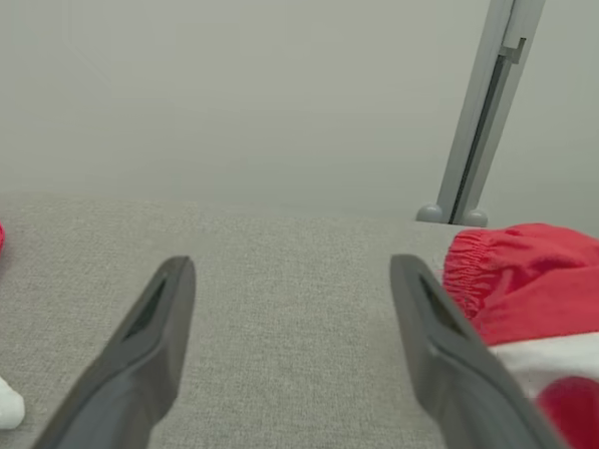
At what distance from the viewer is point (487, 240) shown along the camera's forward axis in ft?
0.759

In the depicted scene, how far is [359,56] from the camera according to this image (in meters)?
0.679

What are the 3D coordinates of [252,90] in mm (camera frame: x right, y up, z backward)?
(-66, 190, -703)

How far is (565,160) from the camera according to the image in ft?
2.430

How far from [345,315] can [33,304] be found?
188 mm

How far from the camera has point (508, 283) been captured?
21.5 cm

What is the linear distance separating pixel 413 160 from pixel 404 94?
102mm

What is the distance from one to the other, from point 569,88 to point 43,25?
0.729 metres

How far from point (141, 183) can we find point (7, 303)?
1.631 ft

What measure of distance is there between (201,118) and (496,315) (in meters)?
0.590

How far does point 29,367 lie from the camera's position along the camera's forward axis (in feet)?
0.811

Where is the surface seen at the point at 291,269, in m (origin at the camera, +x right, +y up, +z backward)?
(-0.005, -0.032, -0.352)

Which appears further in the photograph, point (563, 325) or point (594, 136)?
point (594, 136)

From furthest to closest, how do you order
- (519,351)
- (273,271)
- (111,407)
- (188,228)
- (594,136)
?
(594,136) → (188,228) → (273,271) → (519,351) → (111,407)

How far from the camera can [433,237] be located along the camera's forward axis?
425 mm

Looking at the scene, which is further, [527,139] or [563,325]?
[527,139]

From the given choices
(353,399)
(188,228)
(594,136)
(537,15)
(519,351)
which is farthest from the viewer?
(594,136)

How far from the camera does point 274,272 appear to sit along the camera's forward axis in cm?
34.7

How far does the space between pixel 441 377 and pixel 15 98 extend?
79.1 cm

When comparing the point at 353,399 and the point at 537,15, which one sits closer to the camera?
the point at 353,399

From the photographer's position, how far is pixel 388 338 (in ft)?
0.957

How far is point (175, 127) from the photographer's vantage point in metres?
0.728

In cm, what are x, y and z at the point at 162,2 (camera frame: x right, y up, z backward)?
(-17.9, 29.1, -64.8)
